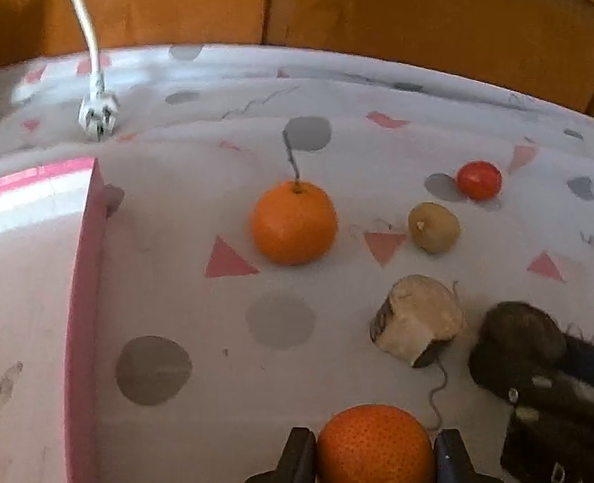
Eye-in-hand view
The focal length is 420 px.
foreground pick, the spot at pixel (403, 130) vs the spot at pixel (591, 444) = The spot at pixel (591, 444)
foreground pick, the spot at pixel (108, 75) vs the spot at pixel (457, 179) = The spot at pixel (457, 179)
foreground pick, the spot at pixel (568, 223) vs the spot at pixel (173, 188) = The spot at pixel (173, 188)
